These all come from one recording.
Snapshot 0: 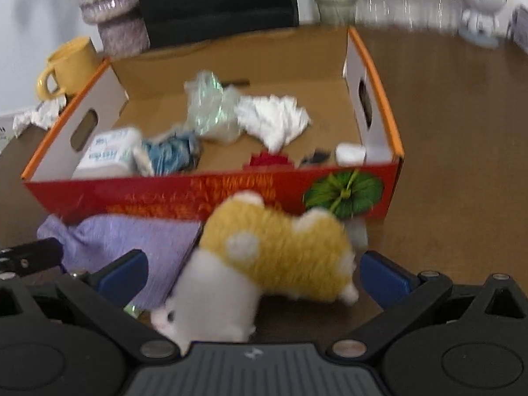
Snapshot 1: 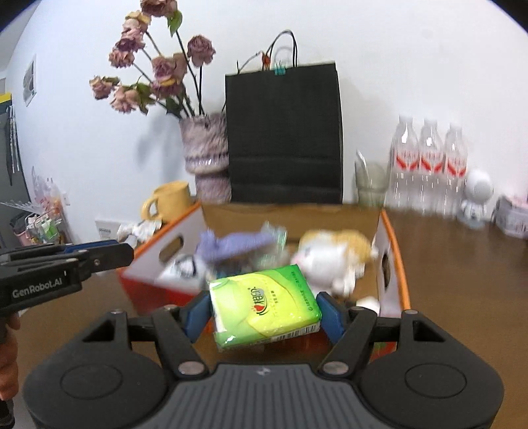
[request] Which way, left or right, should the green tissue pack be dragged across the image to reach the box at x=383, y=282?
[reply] right
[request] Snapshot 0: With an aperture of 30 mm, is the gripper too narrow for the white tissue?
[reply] yes
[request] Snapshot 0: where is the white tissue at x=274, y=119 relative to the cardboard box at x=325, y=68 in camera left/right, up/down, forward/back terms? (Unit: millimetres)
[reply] left by 71 / down by 84 / back by 90
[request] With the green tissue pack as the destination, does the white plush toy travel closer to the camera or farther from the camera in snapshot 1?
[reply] closer
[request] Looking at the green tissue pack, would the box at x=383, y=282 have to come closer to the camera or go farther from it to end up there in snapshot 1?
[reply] closer
